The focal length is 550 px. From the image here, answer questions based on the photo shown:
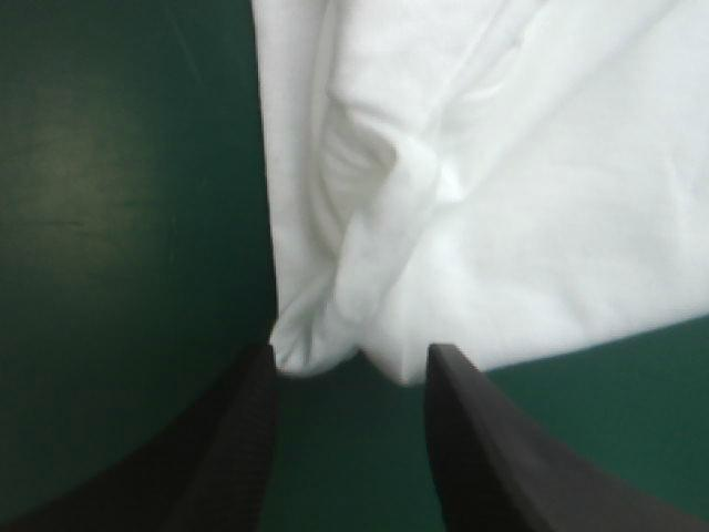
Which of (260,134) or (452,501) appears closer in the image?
(452,501)

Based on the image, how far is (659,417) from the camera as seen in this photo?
0.162 m

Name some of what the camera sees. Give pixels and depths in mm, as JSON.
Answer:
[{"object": "T-shirt", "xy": [476, 166], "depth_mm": 137}]

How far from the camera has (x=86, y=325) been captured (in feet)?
0.492

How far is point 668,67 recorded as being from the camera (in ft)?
0.459

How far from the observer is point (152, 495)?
6.5cm

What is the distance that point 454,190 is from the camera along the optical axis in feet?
0.446

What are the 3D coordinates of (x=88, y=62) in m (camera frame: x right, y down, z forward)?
(-0.064, -0.043, 0.136)

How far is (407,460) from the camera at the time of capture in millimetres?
161

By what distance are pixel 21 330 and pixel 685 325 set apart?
183 millimetres

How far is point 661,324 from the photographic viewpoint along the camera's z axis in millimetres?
152

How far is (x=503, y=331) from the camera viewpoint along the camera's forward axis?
0.472 ft

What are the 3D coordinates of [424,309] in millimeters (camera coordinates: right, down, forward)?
(19, 18, 140)

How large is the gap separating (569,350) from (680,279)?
0.034 metres

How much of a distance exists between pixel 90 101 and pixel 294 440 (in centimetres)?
10.6

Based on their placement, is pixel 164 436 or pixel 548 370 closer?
pixel 164 436

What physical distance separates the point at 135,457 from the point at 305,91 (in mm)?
92
